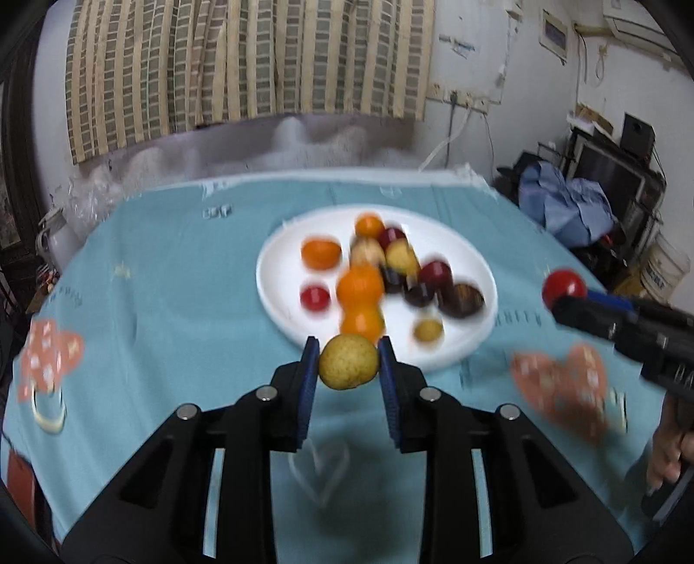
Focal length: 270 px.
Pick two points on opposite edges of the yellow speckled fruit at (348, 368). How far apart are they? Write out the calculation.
Physical span ≈ 2.4 cm
Endpoints: (348, 333), (348, 389)
Span in pixels = 389 − 333 = 56 px
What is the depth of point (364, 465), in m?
0.151
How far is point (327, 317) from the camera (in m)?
0.251
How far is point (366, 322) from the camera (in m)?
0.205
